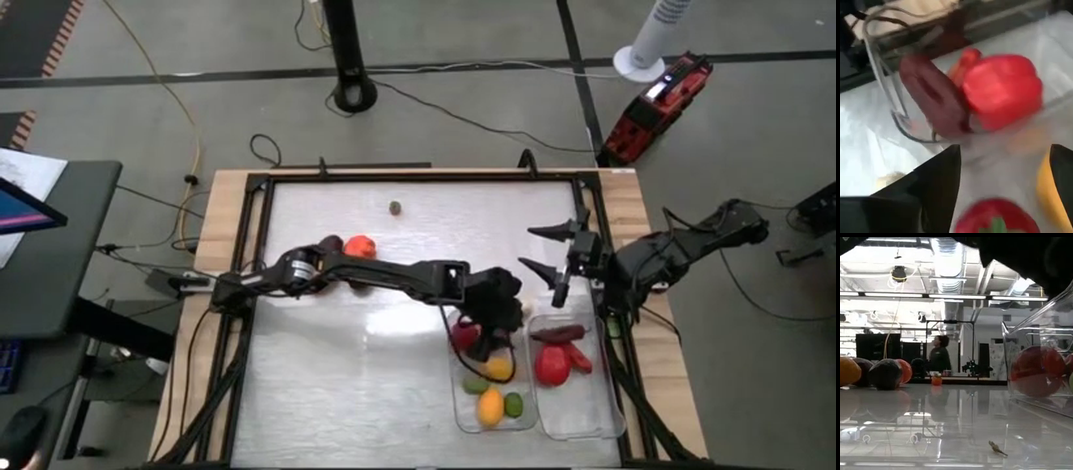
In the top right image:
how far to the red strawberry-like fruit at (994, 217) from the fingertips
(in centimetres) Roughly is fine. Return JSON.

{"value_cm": 6}

